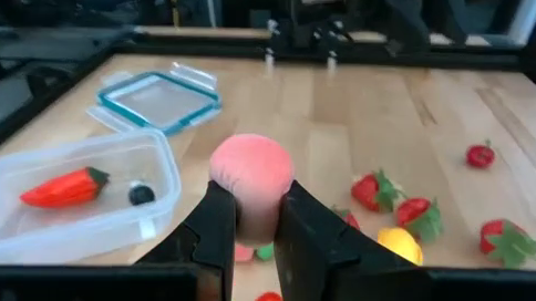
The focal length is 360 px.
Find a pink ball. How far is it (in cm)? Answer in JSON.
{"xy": [251, 167], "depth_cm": 9.4}
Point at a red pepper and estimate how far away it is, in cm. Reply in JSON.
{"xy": [74, 188], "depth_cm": 34.2}
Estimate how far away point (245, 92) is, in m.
0.551
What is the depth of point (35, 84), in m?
0.590
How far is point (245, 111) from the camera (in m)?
0.501
